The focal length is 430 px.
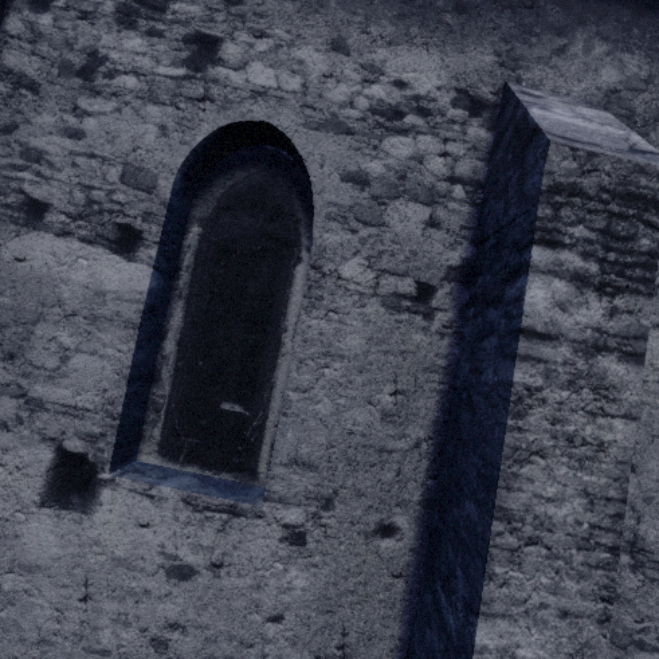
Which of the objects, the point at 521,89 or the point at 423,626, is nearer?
the point at 423,626

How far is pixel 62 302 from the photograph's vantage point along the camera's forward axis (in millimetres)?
3183

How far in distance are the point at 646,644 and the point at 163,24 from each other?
18.6 feet

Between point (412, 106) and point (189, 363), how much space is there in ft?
8.48

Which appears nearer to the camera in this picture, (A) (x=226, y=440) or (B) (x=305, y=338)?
(B) (x=305, y=338)

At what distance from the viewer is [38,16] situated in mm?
3320

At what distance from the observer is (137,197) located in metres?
3.21

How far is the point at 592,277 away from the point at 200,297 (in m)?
2.76

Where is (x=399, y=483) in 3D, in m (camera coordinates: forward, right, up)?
(2.99, 0.51, -1.10)

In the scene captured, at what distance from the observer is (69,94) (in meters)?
3.27

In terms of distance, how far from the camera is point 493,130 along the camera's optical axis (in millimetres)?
3118

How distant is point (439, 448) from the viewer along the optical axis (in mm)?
2994

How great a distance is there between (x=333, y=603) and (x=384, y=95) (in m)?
3.65

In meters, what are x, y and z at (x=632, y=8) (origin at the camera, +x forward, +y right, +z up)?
(3.13, 2.33, 2.45)

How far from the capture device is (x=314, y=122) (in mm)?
3181

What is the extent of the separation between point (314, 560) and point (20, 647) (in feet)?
6.66

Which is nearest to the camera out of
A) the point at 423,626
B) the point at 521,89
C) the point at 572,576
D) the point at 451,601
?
the point at 572,576

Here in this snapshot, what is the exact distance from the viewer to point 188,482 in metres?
3.23

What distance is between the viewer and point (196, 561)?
3.03 meters

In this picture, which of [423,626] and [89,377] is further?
[89,377]

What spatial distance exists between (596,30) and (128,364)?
4.25m

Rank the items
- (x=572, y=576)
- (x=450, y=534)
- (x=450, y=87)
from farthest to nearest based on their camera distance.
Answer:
(x=450, y=87) → (x=450, y=534) → (x=572, y=576)

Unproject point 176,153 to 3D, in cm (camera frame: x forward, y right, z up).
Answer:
(321, -107, 125)
